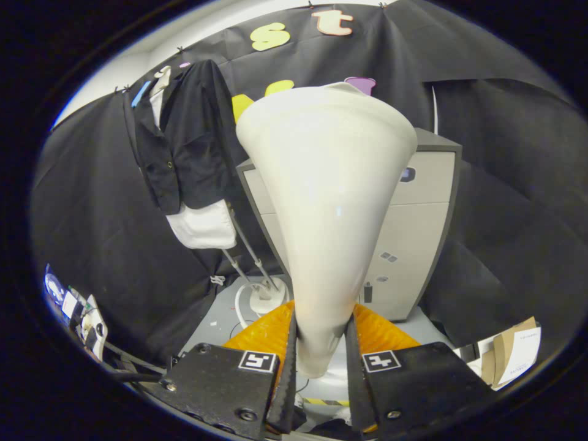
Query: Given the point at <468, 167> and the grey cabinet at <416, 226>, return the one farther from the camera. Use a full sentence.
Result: Of the pair the point at <468, 167> and the grey cabinet at <416, 226>, the one farther out is the point at <468, 167>.
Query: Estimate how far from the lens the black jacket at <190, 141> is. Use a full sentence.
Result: The depth at the black jacket at <190, 141> is 0.448 m.
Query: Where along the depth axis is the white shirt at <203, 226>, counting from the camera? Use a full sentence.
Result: The z-distance from the camera to the white shirt at <203, 226> is 0.581 m.
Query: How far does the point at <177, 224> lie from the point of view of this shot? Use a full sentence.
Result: Relative to the camera, the point at <177, 224> sits at a depth of 0.614 m.
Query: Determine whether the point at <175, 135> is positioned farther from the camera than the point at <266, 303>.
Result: nope
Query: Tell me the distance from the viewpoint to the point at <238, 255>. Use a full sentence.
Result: The camera is separated from the point at <238, 255> by 1.281 m.
